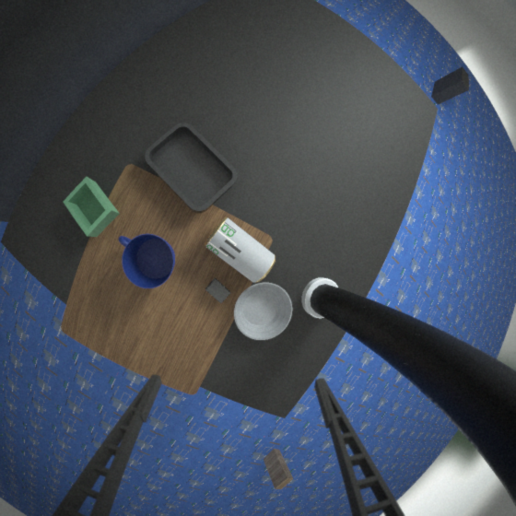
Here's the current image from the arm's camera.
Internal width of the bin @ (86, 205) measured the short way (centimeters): 5.1 cm
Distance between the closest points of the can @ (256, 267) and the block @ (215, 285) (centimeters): 3.9 cm
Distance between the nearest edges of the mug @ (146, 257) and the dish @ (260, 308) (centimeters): 13.3 cm
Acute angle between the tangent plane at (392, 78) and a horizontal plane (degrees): 0°
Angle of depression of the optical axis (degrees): 76°
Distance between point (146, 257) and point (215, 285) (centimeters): 14.4 cm
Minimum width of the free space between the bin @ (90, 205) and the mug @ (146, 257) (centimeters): 4.9 cm
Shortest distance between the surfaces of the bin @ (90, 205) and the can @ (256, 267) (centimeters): 18.5 cm
